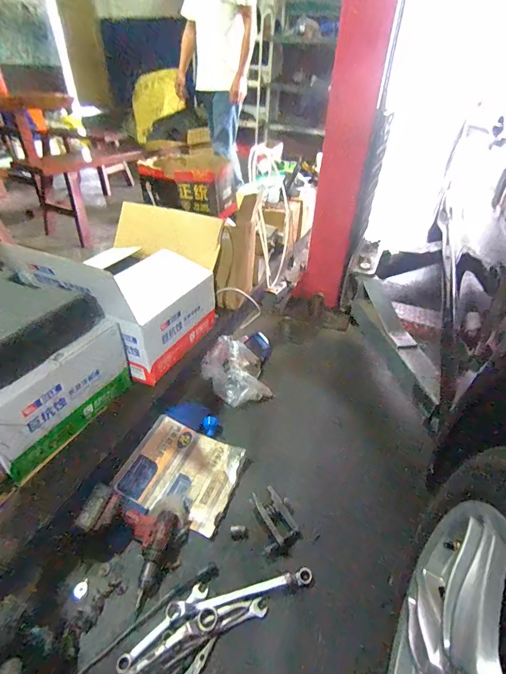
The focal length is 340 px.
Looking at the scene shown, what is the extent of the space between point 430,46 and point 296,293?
1.459 meters

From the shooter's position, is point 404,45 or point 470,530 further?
point 404,45

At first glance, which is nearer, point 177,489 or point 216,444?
point 177,489

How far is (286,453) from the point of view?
1.068 metres

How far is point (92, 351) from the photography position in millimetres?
963

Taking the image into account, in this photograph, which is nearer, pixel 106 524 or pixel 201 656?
pixel 201 656

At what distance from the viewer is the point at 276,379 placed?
136.9 centimetres

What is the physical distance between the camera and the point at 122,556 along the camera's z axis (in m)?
0.845

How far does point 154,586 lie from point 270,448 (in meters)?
0.470

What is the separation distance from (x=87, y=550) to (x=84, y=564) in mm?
28

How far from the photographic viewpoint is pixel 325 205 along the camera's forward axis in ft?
5.254

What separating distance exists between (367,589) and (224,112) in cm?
277.1

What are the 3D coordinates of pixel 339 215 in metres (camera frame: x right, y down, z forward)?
(0.402, -0.564, 1.585)

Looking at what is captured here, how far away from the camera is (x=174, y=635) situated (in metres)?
0.731

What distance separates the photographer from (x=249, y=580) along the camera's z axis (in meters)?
0.826

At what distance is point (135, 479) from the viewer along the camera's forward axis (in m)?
1.007

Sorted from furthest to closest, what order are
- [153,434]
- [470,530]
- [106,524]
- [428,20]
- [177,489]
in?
[428,20] > [153,434] > [177,489] > [106,524] > [470,530]

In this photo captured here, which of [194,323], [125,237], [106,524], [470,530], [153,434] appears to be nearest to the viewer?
[470,530]

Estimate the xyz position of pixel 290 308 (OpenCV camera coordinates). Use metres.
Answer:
(0.192, -0.150, 1.773)

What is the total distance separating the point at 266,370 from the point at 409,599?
2.933ft

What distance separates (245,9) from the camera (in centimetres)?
211.7

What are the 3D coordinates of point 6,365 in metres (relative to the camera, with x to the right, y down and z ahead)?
(-0.587, 0.069, 0.817)

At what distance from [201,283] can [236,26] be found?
6.508 feet
